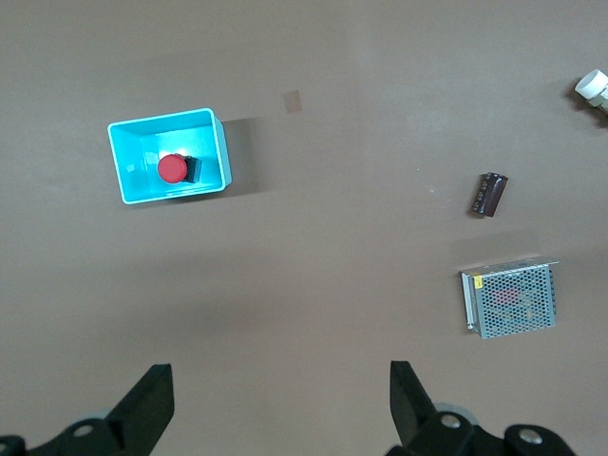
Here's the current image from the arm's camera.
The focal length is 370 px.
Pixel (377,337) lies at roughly 58.8 centimetres from the camera.
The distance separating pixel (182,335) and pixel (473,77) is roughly 59.5 centimetres.
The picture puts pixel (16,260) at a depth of 58.9 centimetres.
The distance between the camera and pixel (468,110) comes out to 53.3 centimetres.
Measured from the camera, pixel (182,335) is 59.8 centimetres away.
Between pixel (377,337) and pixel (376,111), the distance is 34.9 centimetres.
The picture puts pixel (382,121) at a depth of 53.9 centimetres.
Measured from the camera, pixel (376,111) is 53.7 centimetres away.
